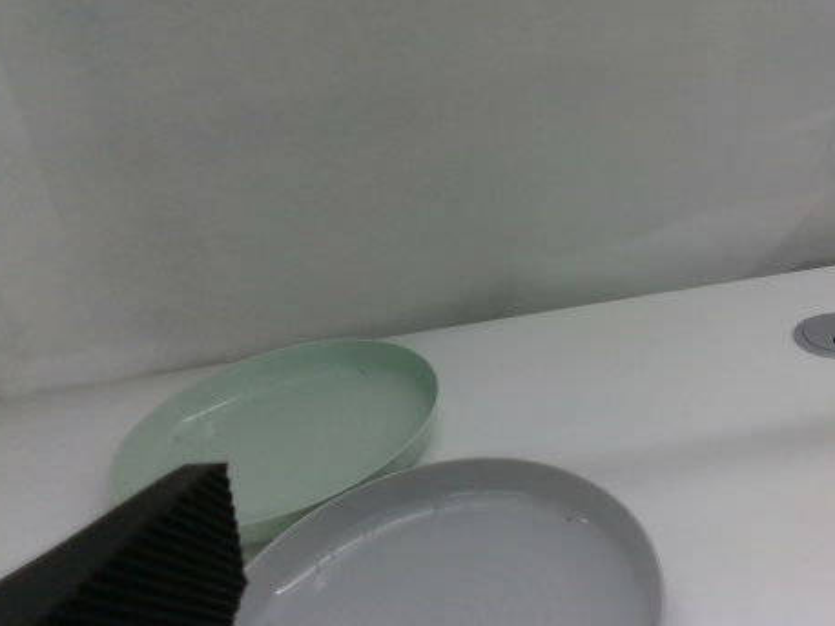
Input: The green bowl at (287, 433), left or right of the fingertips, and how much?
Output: Left 160mm
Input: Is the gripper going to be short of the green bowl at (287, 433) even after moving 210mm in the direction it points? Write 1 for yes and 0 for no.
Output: 1
